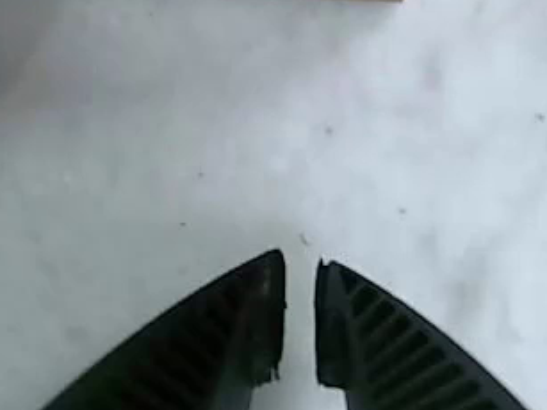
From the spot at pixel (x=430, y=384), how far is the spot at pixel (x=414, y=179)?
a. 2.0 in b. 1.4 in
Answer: a
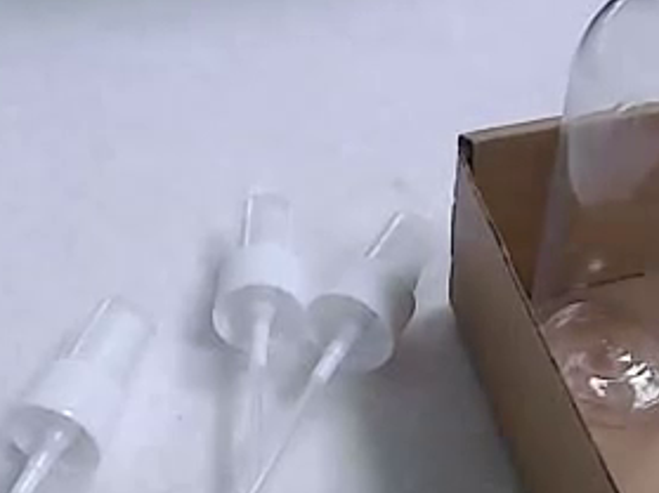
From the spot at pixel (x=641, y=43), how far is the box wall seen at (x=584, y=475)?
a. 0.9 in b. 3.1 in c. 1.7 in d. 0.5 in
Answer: b
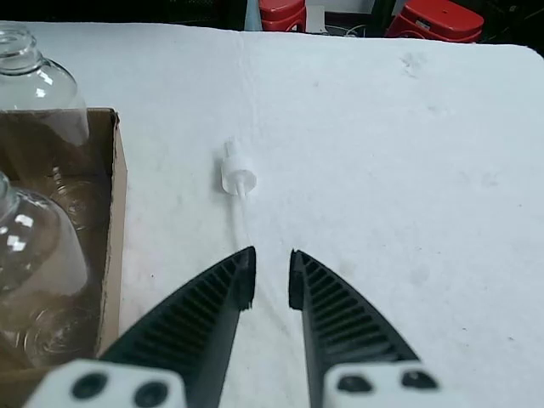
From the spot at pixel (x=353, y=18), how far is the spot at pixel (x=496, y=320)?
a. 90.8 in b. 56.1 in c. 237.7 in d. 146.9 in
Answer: a
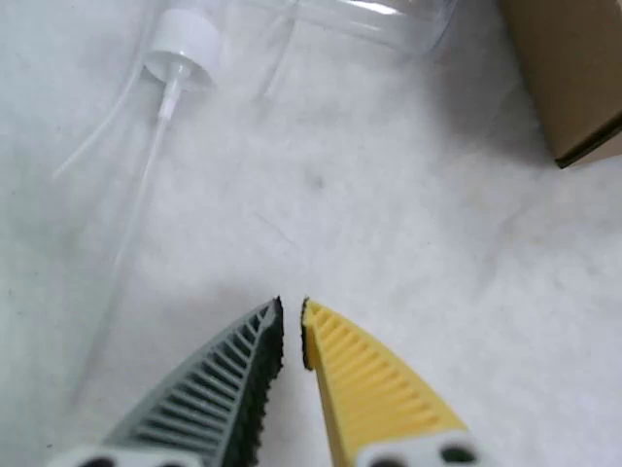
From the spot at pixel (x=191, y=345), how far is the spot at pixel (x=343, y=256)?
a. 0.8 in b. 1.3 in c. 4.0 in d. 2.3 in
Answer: d
